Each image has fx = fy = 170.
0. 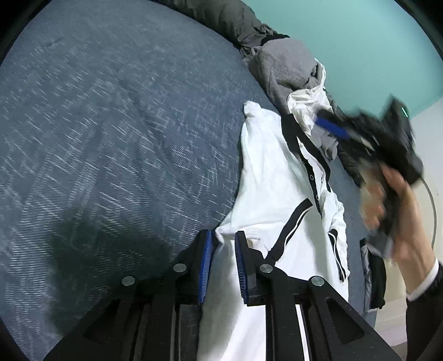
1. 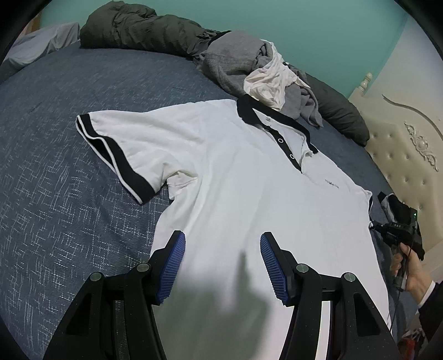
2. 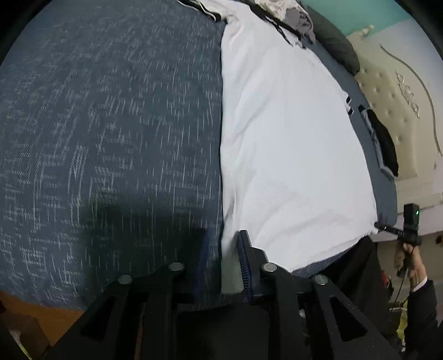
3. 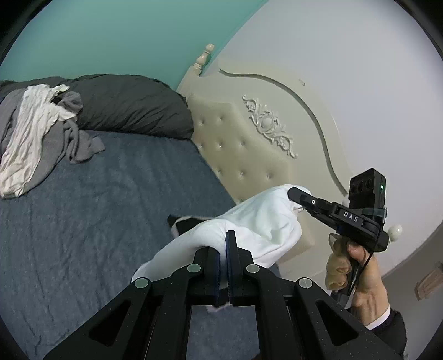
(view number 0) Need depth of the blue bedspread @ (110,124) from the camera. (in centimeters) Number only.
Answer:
10.4
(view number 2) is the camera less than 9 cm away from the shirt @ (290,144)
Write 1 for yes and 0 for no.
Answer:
0
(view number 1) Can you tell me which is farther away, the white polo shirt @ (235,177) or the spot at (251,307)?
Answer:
white polo shirt @ (235,177)
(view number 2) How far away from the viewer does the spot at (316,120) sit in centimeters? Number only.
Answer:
25.3
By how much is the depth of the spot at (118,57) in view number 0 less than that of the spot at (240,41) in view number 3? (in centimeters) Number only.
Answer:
63.0
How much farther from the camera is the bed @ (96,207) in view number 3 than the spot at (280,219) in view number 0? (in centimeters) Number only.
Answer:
27.3
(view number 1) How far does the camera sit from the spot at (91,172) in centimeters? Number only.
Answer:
14.0
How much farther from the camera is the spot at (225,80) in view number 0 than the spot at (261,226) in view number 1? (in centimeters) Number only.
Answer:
8.4
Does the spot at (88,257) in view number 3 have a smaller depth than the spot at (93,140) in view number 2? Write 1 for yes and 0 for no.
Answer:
0
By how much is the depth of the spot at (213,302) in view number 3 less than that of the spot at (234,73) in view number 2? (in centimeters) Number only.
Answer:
10.8
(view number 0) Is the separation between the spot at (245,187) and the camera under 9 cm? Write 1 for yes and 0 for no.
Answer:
0
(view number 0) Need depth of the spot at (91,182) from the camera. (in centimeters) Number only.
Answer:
8.3
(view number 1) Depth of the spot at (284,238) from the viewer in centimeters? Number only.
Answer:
18.1
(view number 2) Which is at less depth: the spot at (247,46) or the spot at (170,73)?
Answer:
spot at (170,73)
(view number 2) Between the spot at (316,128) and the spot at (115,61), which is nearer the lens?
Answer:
spot at (115,61)
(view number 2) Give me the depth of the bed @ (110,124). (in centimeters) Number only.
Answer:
10.6
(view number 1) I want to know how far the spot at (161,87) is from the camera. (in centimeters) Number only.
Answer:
30.7
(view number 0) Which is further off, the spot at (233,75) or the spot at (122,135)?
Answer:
spot at (233,75)
